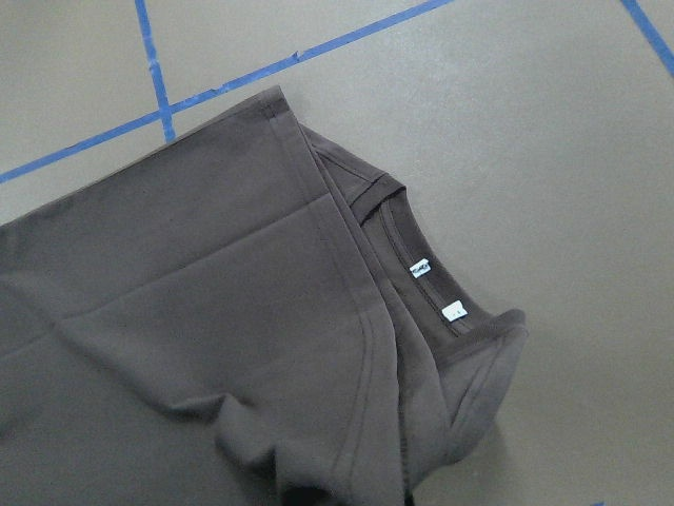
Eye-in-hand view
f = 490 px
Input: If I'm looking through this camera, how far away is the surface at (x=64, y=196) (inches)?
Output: 16.9 inches
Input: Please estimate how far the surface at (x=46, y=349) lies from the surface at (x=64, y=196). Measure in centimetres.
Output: 13.6 centimetres
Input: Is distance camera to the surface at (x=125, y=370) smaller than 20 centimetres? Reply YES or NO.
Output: NO
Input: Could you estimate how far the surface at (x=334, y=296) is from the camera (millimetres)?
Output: 343 millimetres
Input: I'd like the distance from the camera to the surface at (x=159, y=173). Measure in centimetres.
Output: 41.4 centimetres
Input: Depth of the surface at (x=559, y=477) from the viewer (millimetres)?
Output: 295 millimetres
